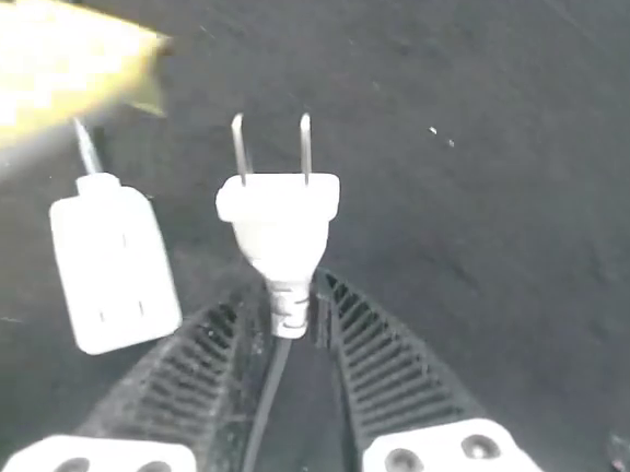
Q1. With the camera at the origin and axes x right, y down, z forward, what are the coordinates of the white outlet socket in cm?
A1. (-6.7, 1.5, 15.8)

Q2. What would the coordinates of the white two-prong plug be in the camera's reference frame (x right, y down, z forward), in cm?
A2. (-1.0, -0.2, 10.5)

